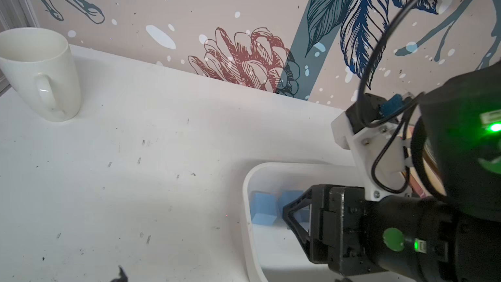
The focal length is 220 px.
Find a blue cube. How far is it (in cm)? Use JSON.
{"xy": [263, 212], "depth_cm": 28.9}
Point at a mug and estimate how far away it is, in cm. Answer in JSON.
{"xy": [32, 52], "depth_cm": 30.6}
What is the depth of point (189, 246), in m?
0.28
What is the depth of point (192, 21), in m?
0.45
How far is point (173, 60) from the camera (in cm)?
50.2
